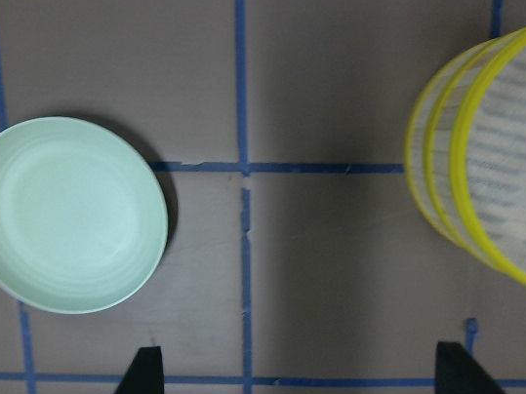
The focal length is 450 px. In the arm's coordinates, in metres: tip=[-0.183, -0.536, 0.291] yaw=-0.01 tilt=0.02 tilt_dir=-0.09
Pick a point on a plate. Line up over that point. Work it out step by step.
Plate: at (64, 214)
Where the gripper would land: (270, 216)
Gap right in the picture ≈ -0.212 m
Gap up in the picture ≈ 0.008 m
Picture right, in the arm's axes = (cos(yaw), sin(yaw)) = (cos(-0.01), sin(-0.01)) = (1.000, -0.010)
Picture up, in the arm's axes = (-sin(yaw), cos(yaw)) = (0.010, 1.000)
Move = gap right × picture right + gap up × picture up = -0.212 × (1.000, -0.010) + 0.008 × (0.010, 1.000) = (-0.212, 0.010) m
Goal = tip + move = (-0.183, -0.536) + (-0.212, 0.010) = (-0.395, -0.526) m
Length of the move = √((-0.212)² + 0.010²) = 0.212 m
Lined up before moving (within 0.02 m)? 0.212 ≥ 0.02, so no
